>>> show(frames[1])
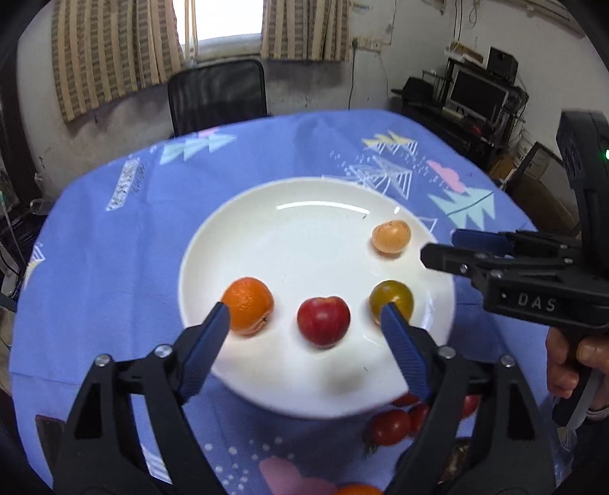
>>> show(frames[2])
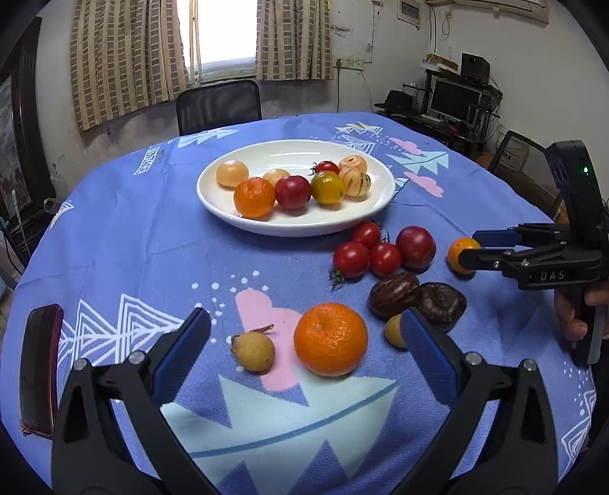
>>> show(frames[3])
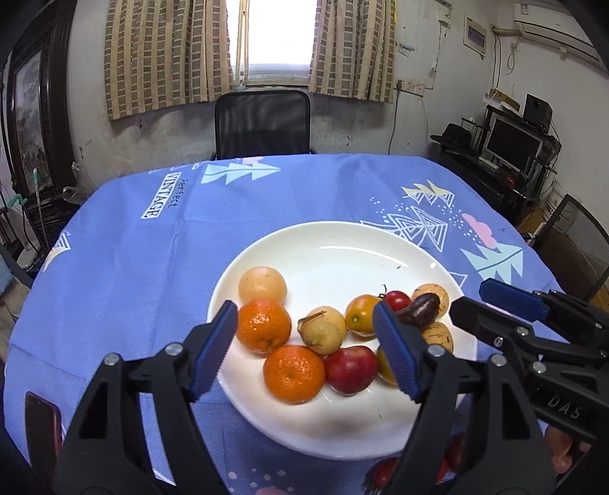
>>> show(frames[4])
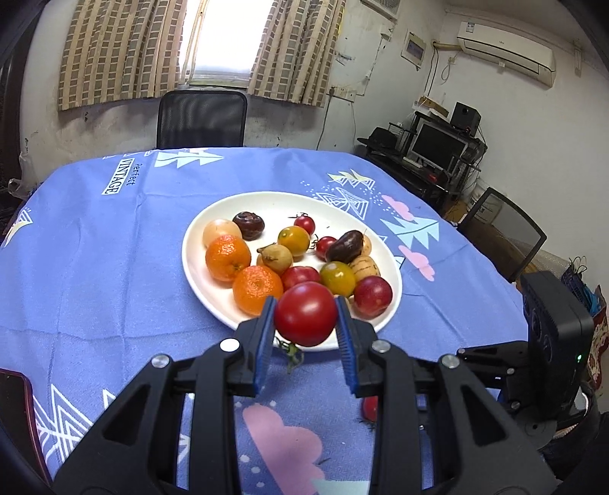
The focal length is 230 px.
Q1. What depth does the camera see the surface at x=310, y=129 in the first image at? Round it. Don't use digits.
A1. seventeen inches

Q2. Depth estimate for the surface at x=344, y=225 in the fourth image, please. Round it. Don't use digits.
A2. fourteen inches

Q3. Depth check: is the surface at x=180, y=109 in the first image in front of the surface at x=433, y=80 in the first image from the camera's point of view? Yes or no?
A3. yes

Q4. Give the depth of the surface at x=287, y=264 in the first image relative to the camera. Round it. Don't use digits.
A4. nine inches

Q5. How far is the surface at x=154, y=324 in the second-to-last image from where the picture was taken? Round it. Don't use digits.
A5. eight inches

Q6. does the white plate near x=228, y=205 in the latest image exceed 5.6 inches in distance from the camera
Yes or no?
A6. yes

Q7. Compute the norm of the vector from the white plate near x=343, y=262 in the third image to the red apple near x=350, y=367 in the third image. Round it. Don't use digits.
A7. five inches

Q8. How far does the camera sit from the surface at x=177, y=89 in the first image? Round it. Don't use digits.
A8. twenty-eight inches

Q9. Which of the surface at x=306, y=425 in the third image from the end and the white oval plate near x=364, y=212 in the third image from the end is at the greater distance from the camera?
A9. the white oval plate near x=364, y=212 in the third image from the end

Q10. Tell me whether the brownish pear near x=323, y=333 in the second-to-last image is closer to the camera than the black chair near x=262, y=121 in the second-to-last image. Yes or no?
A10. yes

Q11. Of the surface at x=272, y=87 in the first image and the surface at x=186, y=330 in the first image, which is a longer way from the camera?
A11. the surface at x=272, y=87 in the first image

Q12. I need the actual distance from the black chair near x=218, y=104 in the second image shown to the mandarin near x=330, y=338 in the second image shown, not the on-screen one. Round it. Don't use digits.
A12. forty-six inches

